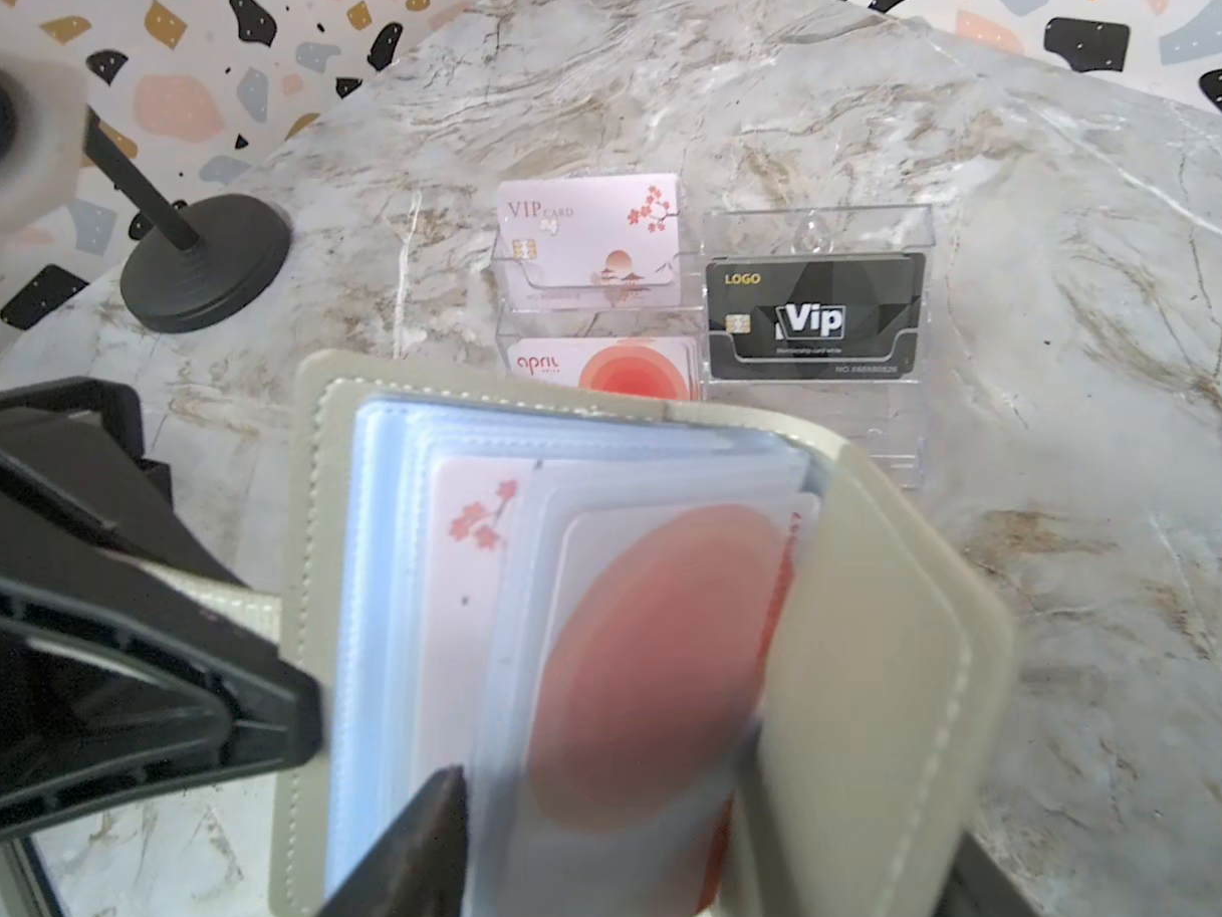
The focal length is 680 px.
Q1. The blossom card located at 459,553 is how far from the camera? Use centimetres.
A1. 10 centimetres

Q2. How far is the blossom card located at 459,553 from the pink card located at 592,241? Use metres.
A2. 0.24 metres

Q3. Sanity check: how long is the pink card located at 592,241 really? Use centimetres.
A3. 9 centimetres

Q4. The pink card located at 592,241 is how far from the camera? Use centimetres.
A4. 32 centimetres

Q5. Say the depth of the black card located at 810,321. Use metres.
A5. 0.30 metres

